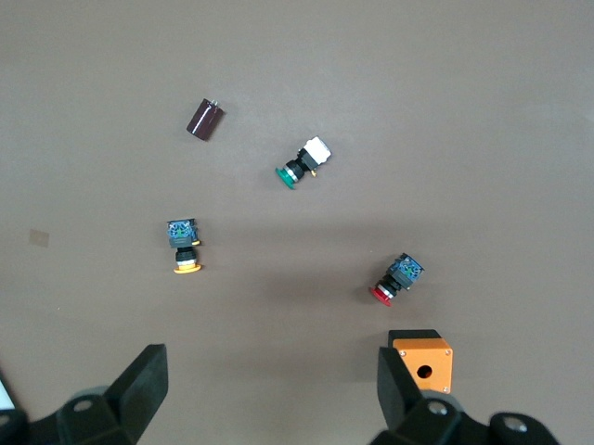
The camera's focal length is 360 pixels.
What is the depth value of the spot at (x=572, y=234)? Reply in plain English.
The camera sees the spot at (x=572, y=234) at a depth of 53.9 centimeters.
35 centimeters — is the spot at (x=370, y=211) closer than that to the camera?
no
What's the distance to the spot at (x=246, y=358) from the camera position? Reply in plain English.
The estimated depth of the spot at (x=246, y=358) from the camera is 57.8 centimeters.
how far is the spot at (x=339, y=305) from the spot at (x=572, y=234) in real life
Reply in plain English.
The spot at (x=339, y=305) lies at a distance from the spot at (x=572, y=234) of about 36.9 centimeters.
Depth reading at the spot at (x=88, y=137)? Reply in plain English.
The depth of the spot at (x=88, y=137) is 52.5 centimeters.
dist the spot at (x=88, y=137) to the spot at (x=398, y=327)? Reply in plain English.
The estimated distance from the spot at (x=398, y=327) to the spot at (x=88, y=137) is 55.3 centimeters.
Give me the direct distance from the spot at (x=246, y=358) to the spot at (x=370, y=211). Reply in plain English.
Measured point to point, the spot at (x=246, y=358) and the spot at (x=370, y=211) are 30.7 centimeters apart.
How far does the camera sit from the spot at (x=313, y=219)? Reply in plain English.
The depth of the spot at (x=313, y=219) is 54.0 centimeters.
